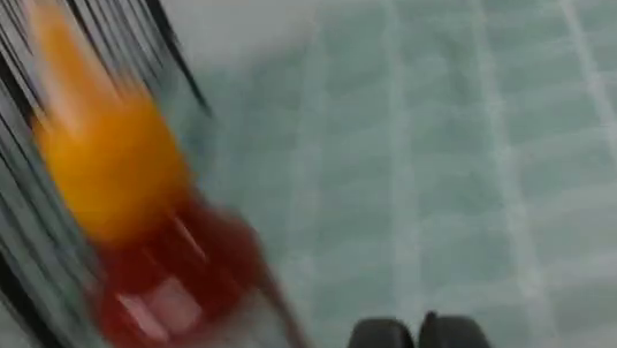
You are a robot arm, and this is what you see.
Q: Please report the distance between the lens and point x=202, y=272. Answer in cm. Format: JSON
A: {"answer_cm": 28.2}
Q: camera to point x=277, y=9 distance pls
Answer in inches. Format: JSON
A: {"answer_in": 23.6}
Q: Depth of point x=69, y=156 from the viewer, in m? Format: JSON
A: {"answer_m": 0.265}
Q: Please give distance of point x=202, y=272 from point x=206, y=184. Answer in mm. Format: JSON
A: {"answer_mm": 235}
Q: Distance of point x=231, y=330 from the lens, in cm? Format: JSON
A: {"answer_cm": 28.5}
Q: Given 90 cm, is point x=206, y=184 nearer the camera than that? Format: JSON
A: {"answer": true}
